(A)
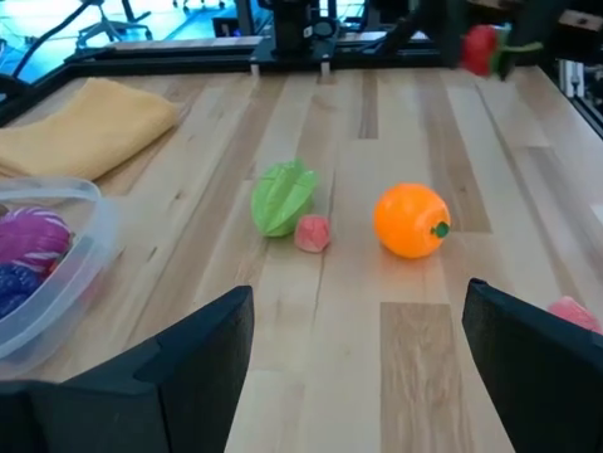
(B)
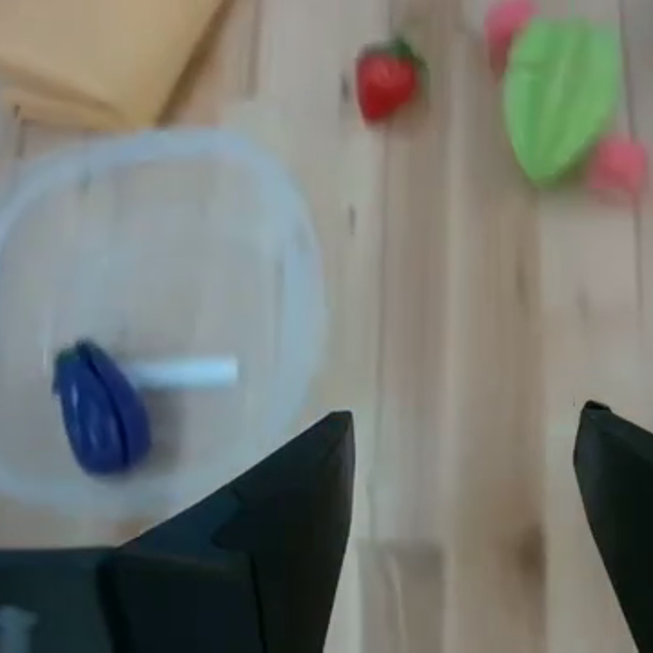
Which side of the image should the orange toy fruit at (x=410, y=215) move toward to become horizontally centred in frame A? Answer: left
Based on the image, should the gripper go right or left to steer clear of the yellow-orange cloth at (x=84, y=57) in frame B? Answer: right
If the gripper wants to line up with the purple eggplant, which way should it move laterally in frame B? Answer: left
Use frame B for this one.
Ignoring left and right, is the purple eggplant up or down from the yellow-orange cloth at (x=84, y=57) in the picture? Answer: down
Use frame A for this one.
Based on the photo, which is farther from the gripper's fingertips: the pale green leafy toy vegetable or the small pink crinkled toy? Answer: the small pink crinkled toy
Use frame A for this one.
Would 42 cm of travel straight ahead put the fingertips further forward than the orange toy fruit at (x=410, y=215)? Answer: yep
